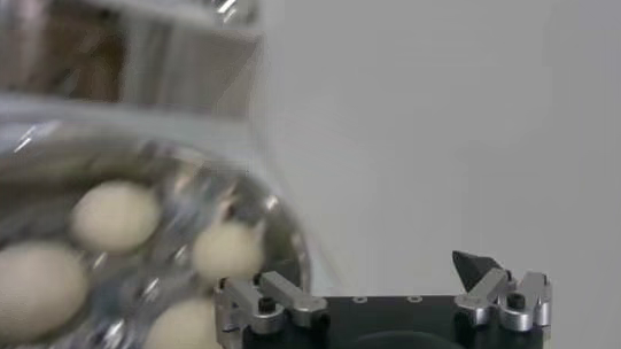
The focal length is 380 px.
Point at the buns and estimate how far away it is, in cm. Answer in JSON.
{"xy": [111, 215], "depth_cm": 37.3}
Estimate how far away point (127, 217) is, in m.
0.379
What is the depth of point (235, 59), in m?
0.997
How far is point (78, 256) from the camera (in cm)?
35.7
